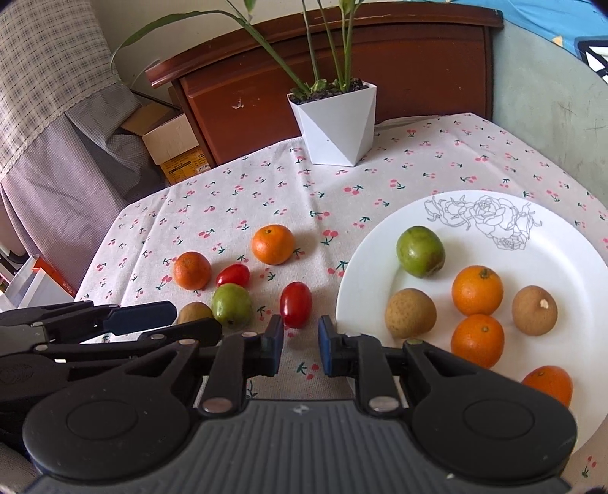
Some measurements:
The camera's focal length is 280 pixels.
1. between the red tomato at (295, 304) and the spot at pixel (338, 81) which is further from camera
The spot at pixel (338, 81).
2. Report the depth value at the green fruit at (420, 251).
Approximately 15.7 cm.
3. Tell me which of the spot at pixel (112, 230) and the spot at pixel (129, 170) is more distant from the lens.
The spot at pixel (129, 170).
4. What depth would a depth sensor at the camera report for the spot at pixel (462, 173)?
Approximately 24.7 cm.
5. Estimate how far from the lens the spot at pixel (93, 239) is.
Approximately 46.7 cm.
